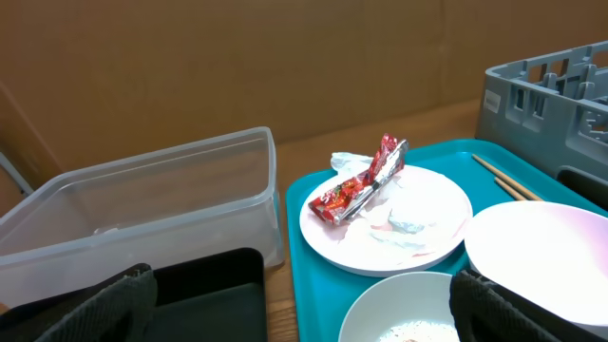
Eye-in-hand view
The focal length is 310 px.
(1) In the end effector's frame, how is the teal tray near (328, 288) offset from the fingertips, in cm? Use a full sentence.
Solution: The TCP reaches the teal tray near (328, 288) after a tool-frame translation of 2.3 centimetres to the right, 15.9 centimetres down and 14.7 centimetres forward.
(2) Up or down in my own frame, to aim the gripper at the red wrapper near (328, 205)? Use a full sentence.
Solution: For pointing at the red wrapper near (328, 205), the required vertical shift in the tool frame is down.
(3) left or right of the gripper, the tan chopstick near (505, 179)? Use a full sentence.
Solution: To bring the tool in line with the tan chopstick near (505, 179), nudge it right.
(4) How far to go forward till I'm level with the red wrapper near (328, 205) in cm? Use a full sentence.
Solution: Measured along the approach axis, the fingertips are short of the red wrapper by 23.2 centimetres.
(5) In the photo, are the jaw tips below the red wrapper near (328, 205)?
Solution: Yes.
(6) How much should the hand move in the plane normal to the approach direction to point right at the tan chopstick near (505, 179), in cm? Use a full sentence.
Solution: Aligning the claw with the tan chopstick near (505, 179) in the end effector's frame takes 24.5 centimetres to the right and 10.0 centimetres down.
